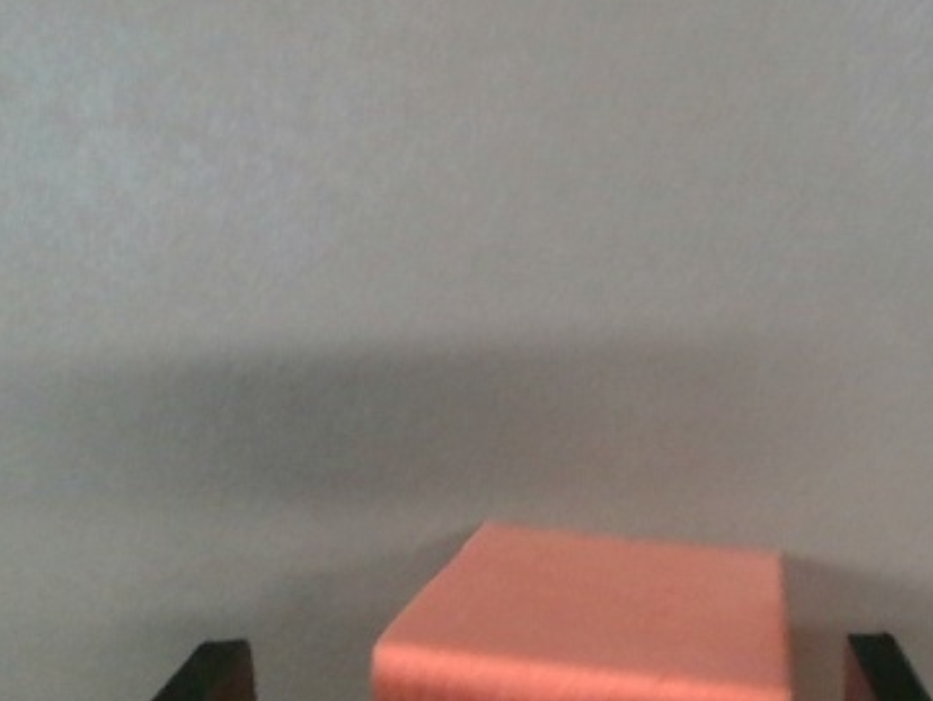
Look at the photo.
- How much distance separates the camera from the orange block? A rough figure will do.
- 14 cm.
